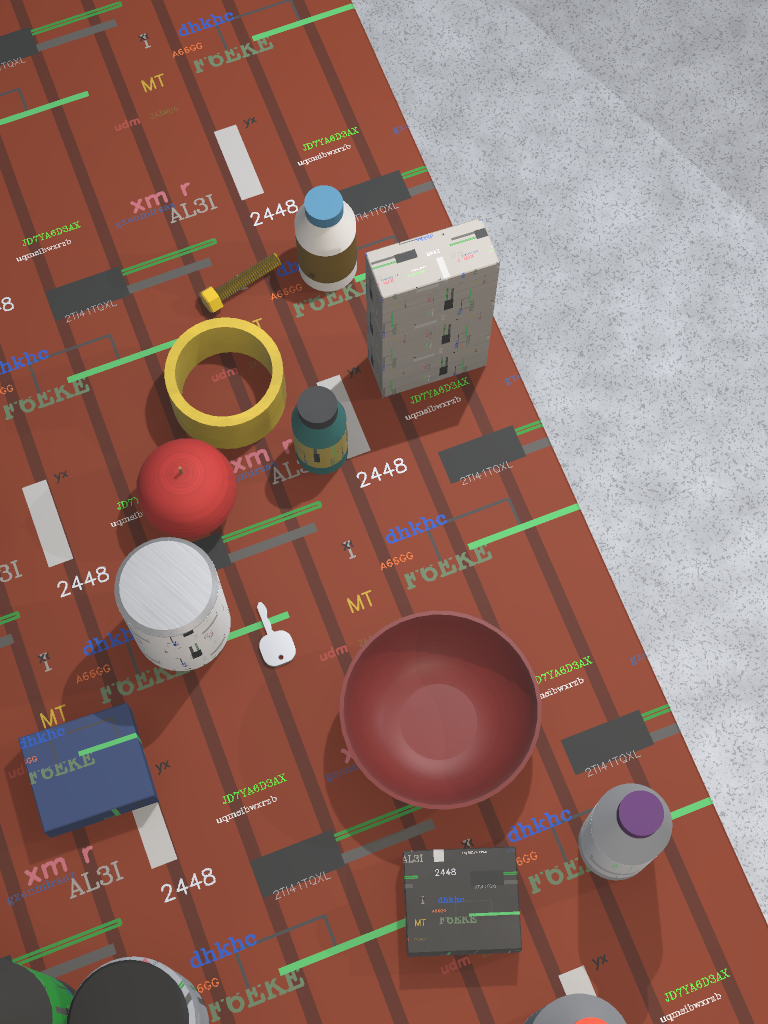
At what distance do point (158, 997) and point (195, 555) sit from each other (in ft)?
1.000

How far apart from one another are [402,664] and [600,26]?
1.236m

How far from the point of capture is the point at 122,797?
4.123 feet

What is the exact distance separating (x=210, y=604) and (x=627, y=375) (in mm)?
993

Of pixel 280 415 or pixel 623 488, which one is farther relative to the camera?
pixel 623 488

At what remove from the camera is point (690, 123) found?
86.82 inches

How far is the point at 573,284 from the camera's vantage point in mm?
2132

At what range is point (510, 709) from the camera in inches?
50.80

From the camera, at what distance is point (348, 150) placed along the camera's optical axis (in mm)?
1463

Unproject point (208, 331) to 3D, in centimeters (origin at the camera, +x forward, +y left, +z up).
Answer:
(135.9, 13.8, 14.2)

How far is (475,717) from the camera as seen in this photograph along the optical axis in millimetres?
1301

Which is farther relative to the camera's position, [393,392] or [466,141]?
[466,141]

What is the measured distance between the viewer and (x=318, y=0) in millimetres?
1511

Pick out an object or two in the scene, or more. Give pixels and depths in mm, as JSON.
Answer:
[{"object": "bowl", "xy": [440, 710], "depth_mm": 1302}, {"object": "bottle", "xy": [319, 431], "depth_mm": 1296}]

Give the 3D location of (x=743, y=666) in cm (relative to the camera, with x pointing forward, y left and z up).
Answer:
(197.5, -41.1, -17.7)

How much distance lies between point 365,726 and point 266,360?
12.06 inches

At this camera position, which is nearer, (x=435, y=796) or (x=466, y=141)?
(x=435, y=796)

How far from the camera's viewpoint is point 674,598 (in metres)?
2.001
